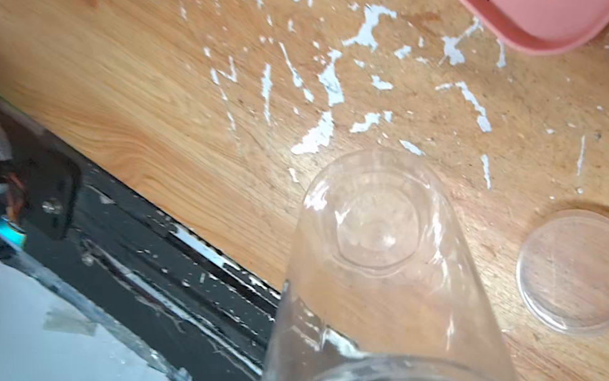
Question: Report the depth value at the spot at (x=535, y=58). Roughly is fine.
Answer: About 20 cm

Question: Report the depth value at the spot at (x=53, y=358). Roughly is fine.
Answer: About 49 cm

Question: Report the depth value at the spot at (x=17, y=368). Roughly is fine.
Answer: About 52 cm

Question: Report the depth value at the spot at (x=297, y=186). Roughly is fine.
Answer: About 30 cm

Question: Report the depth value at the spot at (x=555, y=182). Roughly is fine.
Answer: About 21 cm

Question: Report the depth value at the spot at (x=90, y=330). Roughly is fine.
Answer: About 45 cm

